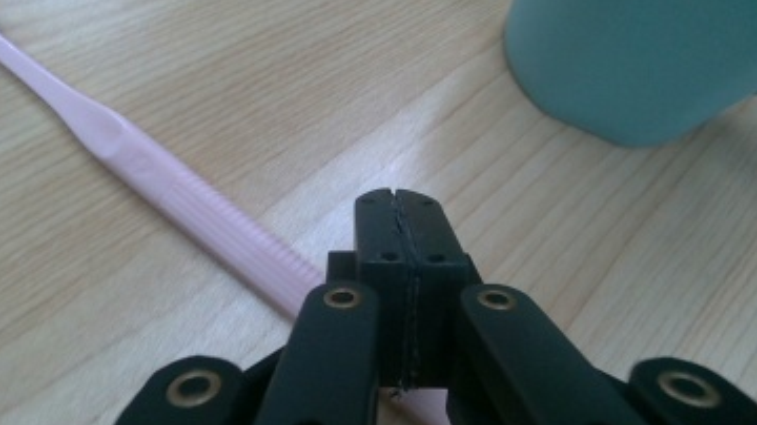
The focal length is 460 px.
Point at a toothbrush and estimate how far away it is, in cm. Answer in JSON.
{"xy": [276, 272], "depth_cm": 10.9}
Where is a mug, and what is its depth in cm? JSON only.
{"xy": [638, 55], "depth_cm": 11.4}
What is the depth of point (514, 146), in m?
0.14
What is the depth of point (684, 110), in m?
0.12
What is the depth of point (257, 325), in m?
0.11
